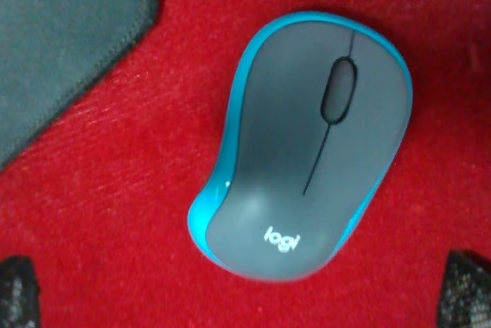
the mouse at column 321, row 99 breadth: 5cm
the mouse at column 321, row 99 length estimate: 9cm
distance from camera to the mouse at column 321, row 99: 16cm
